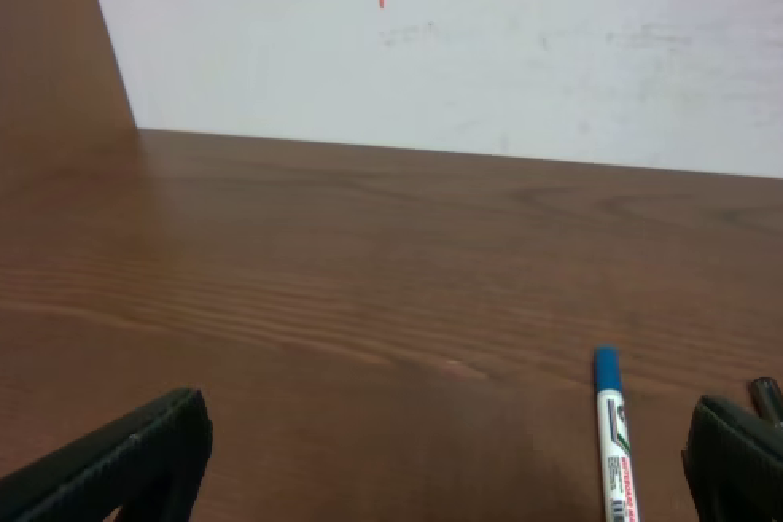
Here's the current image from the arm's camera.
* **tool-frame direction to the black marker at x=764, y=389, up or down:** Down.
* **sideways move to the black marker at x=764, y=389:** Right: 190 millimetres.
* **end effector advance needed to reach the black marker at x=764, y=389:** 163 millimetres.
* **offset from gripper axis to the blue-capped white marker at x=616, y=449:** Right: 88 millimetres and down: 141 millimetres.
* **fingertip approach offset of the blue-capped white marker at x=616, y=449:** 117 millimetres.
